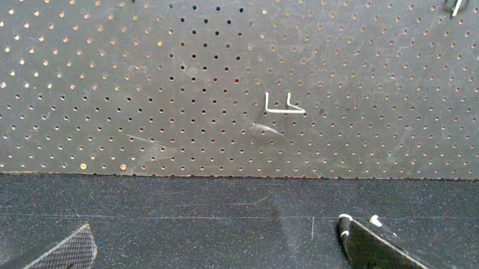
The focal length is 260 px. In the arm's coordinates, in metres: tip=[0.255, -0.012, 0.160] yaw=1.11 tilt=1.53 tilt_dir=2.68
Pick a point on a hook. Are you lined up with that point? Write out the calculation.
Hook: pixel (301, 111)
Spot straight below the gripper: below the image
Gap right in the image ≈ 0.087 m
Gap up in the image ≈ 0.209 m
Image right, in the arm's axes = (cos(yaw), sin(yaw)) = (cos(1.11), sin(1.11)) = (0.445, 0.896)
Image up, in the arm's axes = (-sin(yaw), cos(yaw)) = (-0.896, 0.445)
Move = gap right × image right + gap up × image up = 0.087 × (0.445, 0.896) + 0.209 × (-0.896, 0.445) = (-0.149, 0.171) m
Target = tip + move = (0.255, -0.012) + (-0.149, 0.171) = (0.106, 0.159) m
Length of the move = √((-0.149)² + 0.171²) = 0.227 m
Lined up (within 0.02 m)? 0.227 ≥ 0.02, so no
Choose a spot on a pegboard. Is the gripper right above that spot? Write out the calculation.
Pegboard: pixel (116, 83)
Spot straight below the gripper: below the image
Gap right in the image ≈ -0.128 m
Gap up in the image ≈ 0.227 m
Image right, in the arm's axes = (cos(yaw), sin(yaw)) = (cos(1.11), sin(1.11)) = (0.445, 0.896)
Image up, in the arm's axes = (-sin(yaw), cos(yaw)) = (-0.896, 0.445)
Move = gap right × image right + gap up × image up = -0.128 × (0.445, 0.896) + 0.227 × (-0.896, 0.445) = (-0.260, -0.014) m
Target = tip + move = (0.255, -0.012) + (-0.260, -0.014) = (-0.005, -0.026) m
Length of the move = √((-0.260)² + (-0.014)²) = 0.260 m
Lined up (within 0.02 m)? 0.260 ≥ 0.02, so no
